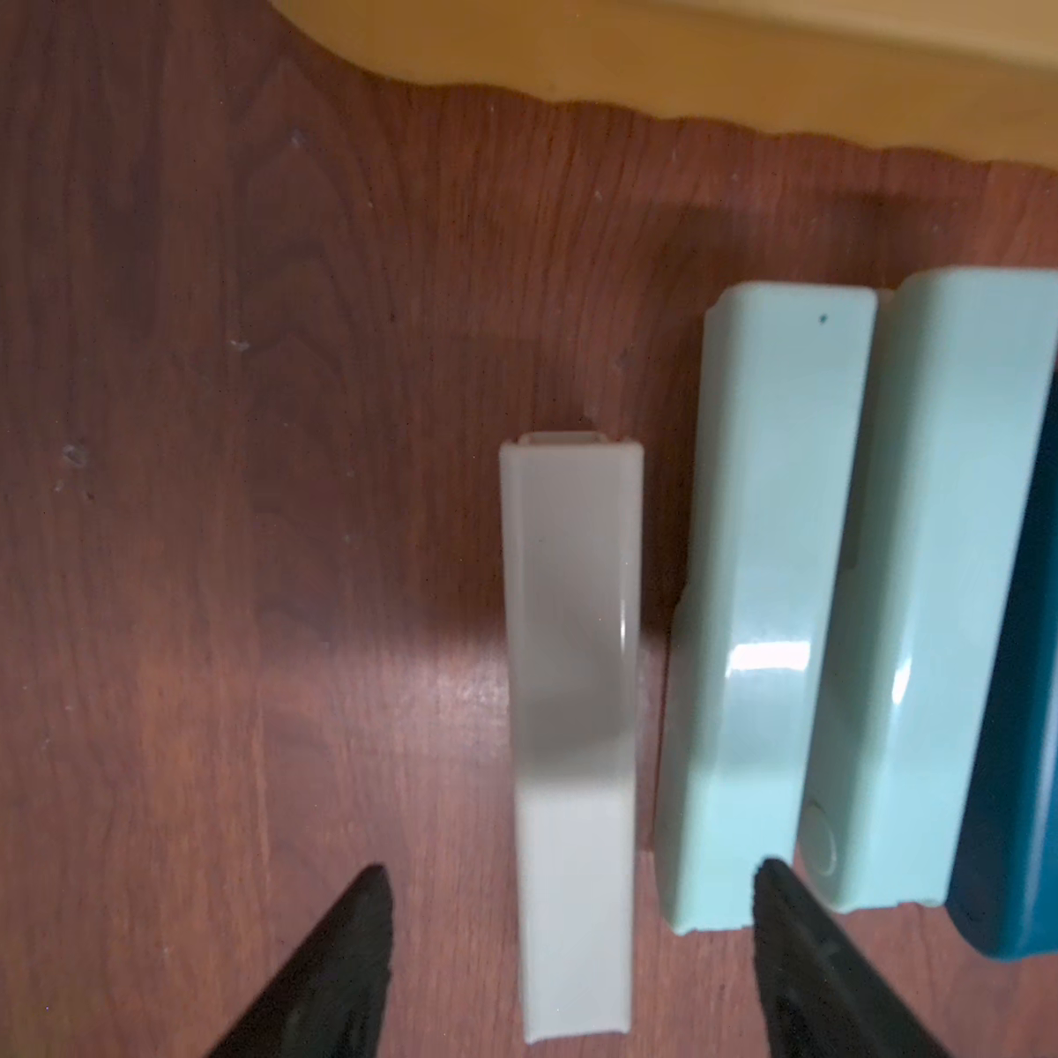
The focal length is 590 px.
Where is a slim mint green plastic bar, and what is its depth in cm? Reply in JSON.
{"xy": [971, 324], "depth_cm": 11.1}
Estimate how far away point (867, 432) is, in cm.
12.6
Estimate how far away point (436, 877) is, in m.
0.164
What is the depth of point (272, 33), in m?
0.122
